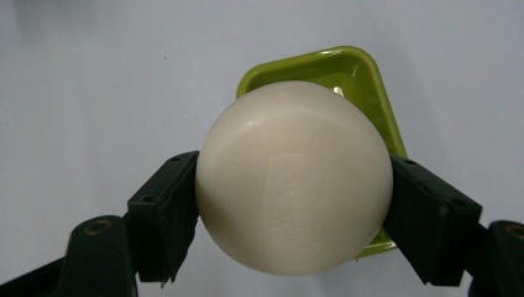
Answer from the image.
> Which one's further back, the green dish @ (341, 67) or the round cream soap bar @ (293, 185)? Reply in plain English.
Of the green dish @ (341, 67) and the round cream soap bar @ (293, 185), the one sitting further away is the green dish.
